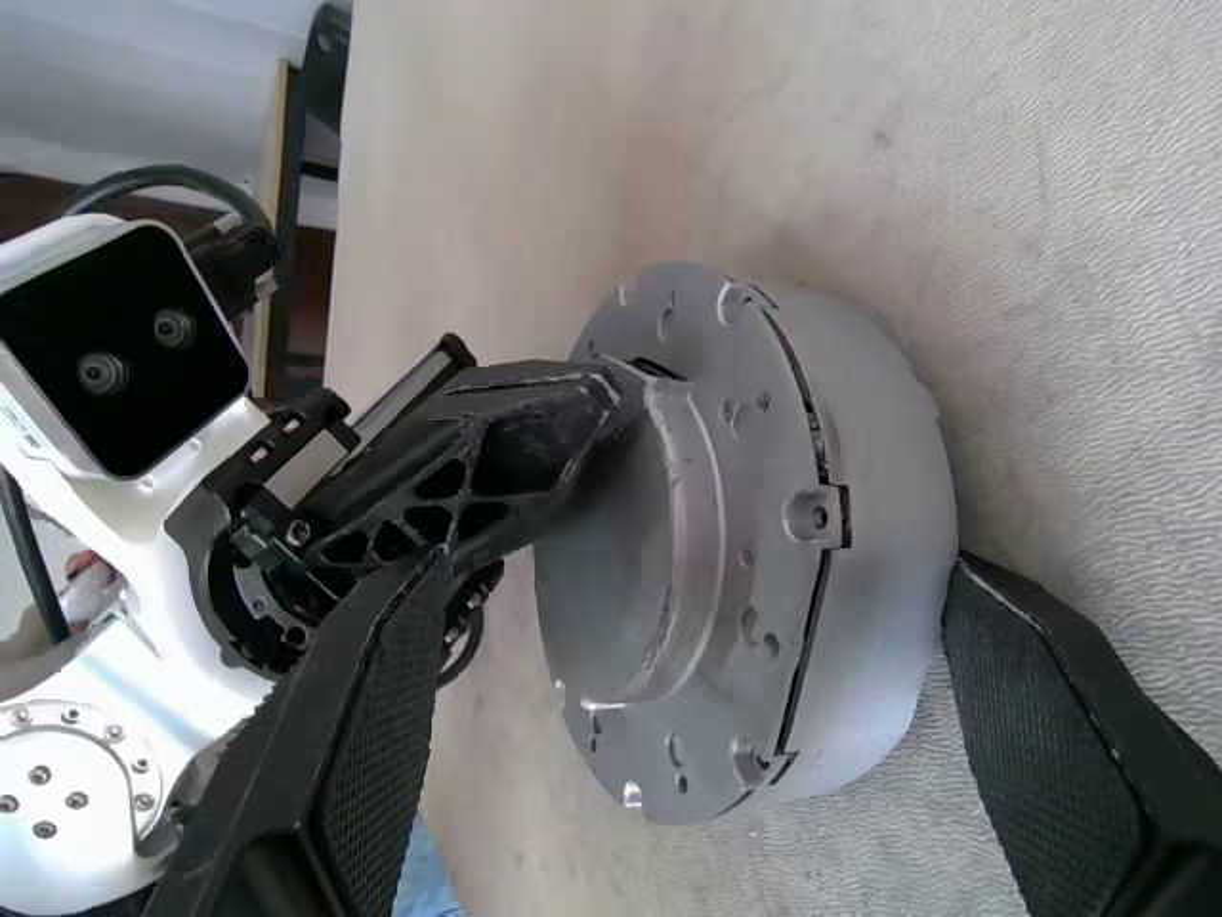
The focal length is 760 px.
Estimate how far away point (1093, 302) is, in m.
0.10
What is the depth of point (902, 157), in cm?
12.6
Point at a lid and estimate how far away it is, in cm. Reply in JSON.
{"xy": [711, 501], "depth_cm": 10.4}
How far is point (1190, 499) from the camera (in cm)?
8.7
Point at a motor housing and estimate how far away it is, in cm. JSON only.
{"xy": [883, 501], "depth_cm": 9.2}
